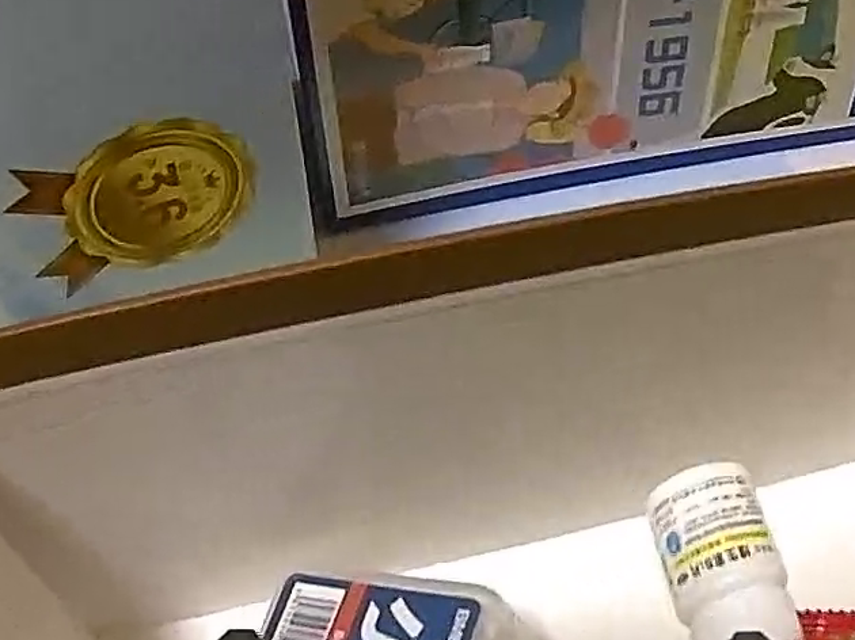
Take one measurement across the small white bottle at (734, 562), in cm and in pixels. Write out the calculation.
Real size ≈ 2.7 cm
Endpoints: (668, 588), (777, 547)
Size in the image = sqrt((777 - 668)^2 + (588 - 547)^2) = 116 px
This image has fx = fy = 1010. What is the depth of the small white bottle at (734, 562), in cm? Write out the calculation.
Distance from the camera = focal length * real size / size in the image = 1010 * 2.7 / 116 = 23.5 cm
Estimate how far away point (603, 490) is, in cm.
23.8
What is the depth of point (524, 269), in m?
0.166
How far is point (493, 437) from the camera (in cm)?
20.4
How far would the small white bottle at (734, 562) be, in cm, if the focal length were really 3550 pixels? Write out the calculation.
Distance from the camera = focal length * real size / size in the image = 3550 * 2.7 / 116 = 82.6 cm
